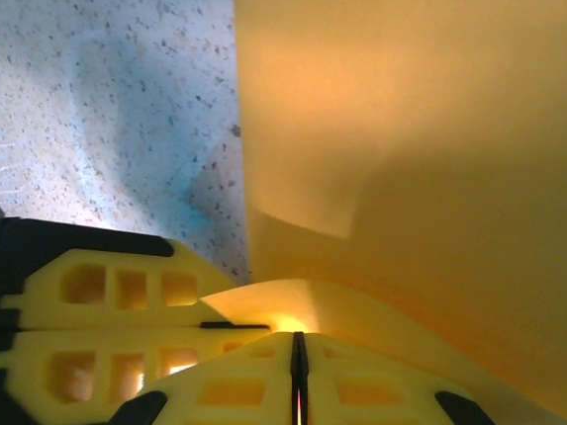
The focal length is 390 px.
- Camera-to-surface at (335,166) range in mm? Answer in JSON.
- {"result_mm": 87}
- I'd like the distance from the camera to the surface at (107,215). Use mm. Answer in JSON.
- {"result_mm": 183}
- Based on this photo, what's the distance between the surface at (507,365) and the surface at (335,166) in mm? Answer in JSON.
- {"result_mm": 52}
